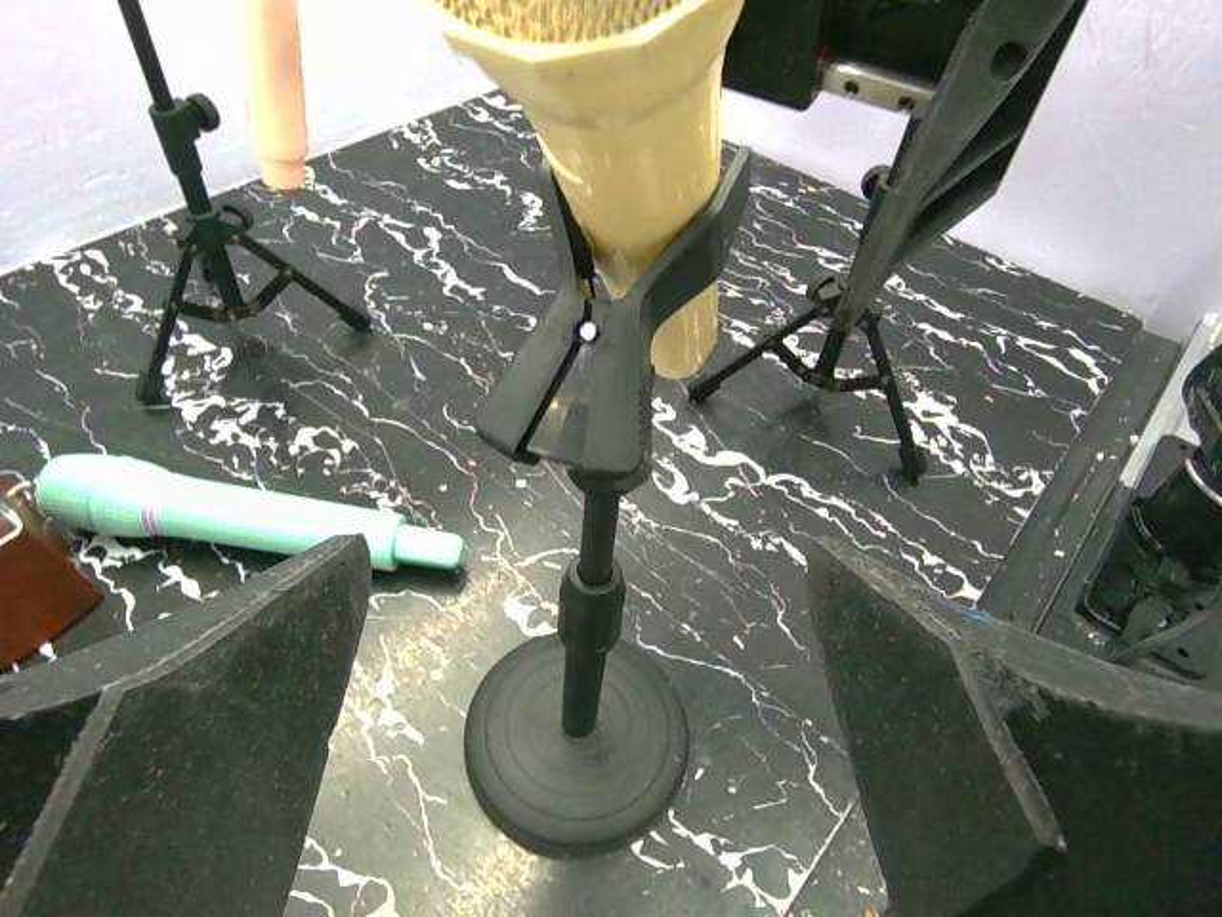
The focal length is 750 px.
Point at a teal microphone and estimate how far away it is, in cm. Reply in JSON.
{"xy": [107, 495], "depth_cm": 40.4}
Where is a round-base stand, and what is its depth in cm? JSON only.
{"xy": [566, 797], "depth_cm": 34.0}
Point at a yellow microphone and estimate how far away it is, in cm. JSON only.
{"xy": [613, 81], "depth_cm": 9.5}
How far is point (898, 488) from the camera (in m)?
0.496
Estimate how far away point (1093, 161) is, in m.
0.627
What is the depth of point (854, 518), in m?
0.477
